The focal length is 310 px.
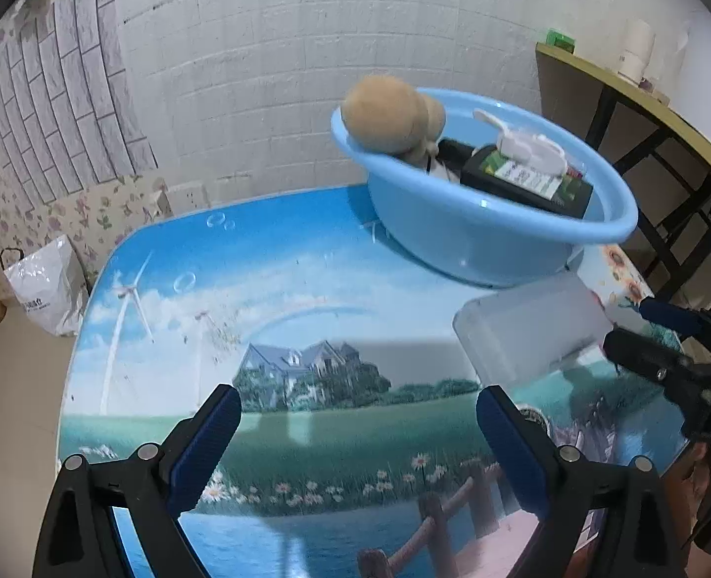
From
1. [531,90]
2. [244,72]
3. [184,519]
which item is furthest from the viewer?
[531,90]

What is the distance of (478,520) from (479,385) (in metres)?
0.08

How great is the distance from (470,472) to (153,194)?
0.86 meters

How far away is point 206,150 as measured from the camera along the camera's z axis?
597 mm

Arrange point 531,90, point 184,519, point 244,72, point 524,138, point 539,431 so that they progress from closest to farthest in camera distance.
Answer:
point 539,431 < point 184,519 < point 524,138 < point 244,72 < point 531,90

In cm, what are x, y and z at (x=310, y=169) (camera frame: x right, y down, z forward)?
(-10.7, -28.6, 68.4)

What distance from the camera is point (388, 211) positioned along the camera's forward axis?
21.1cm

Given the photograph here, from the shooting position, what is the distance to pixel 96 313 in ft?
0.68

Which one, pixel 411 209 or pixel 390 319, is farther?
pixel 390 319

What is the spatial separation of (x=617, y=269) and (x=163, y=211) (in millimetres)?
914

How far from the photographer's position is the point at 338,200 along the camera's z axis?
28.9 centimetres

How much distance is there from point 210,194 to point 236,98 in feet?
0.89

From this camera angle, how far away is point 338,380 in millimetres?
175

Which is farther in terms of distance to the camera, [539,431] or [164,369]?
[164,369]

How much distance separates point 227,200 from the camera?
72.1cm

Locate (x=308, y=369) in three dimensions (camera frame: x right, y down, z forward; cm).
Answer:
(-2.9, 4.9, 17.9)

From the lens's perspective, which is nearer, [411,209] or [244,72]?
[411,209]

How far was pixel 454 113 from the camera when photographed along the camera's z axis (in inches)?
11.26

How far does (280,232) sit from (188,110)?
52.0cm

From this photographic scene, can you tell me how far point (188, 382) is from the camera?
0.17 metres

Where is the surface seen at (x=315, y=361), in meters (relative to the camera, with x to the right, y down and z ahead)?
(-0.025, 0.044, 0.183)

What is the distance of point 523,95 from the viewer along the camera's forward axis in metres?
0.53

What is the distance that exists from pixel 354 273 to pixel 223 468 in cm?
16.3
